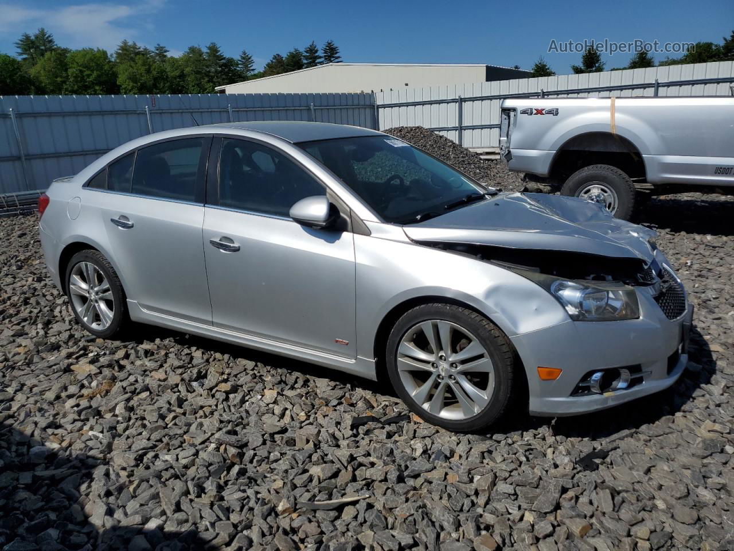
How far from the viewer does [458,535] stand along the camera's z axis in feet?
8.61

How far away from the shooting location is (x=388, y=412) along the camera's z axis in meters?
3.65

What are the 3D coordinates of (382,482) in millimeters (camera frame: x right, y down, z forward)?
(75, 1027, 2988)

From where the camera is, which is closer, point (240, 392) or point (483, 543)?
point (483, 543)

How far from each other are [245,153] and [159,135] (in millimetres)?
958

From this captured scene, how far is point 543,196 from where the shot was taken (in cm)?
445

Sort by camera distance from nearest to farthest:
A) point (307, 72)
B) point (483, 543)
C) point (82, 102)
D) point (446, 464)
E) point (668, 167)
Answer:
1. point (483, 543)
2. point (446, 464)
3. point (668, 167)
4. point (82, 102)
5. point (307, 72)

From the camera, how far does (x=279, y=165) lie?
3.86 metres

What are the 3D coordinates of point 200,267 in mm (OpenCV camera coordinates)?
(-1096, -51, 3982)

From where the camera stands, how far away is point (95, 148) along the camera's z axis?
15.2 meters

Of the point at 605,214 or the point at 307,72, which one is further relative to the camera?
the point at 307,72

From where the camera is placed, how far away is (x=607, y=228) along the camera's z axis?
3.67 meters

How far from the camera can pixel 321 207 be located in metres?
3.40

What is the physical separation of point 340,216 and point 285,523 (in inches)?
65.9

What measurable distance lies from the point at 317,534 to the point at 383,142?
9.09 ft

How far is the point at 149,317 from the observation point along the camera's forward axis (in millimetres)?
4395

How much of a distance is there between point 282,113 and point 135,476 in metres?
17.3

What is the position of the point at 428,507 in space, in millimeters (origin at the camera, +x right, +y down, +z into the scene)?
(283, 1072, 2795)

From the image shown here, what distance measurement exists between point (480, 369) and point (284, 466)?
114 centimetres

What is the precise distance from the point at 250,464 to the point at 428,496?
97 cm

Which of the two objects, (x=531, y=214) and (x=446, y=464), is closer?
(x=446, y=464)

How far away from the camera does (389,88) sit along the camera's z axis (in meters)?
53.5

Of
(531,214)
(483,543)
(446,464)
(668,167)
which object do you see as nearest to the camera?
(483,543)
